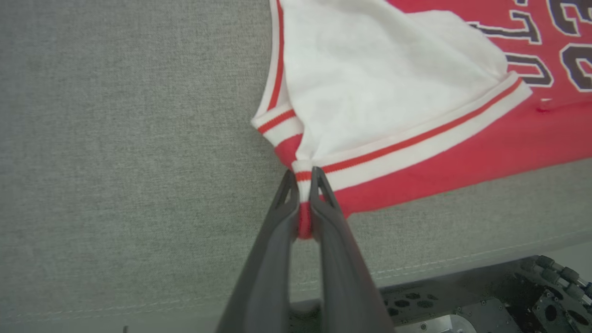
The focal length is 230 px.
Pick the farther one: pixel (285,248) or pixel (249,32).
=> Pixel (249,32)
Distance of pixel (285,248) relative to the garment at (379,69)?
=> 4.7 inches
How far away does pixel (144,215) sit from the point where this was shot?
=> 4.9 inches
